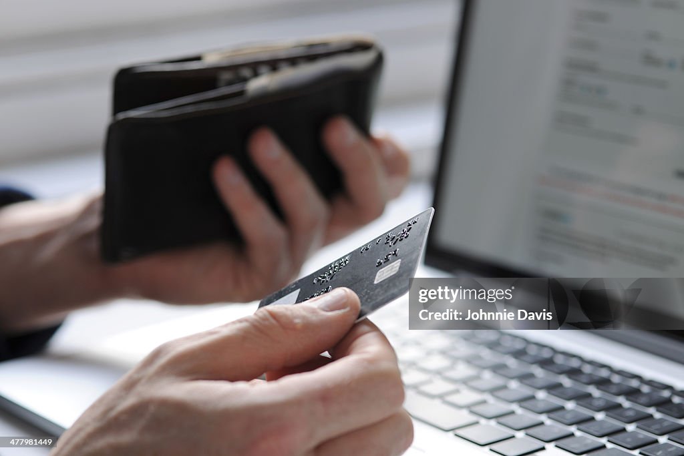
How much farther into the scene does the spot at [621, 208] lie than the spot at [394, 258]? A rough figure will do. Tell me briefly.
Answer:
It's 17 centimetres farther away.
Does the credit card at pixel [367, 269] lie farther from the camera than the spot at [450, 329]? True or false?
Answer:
false
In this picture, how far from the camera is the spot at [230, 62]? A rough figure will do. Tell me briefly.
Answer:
Roughly 66 centimetres.
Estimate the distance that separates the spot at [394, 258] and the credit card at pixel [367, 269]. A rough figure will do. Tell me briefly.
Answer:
roughly 2 centimetres
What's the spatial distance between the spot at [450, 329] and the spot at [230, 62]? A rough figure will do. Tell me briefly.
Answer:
I get 19 centimetres.
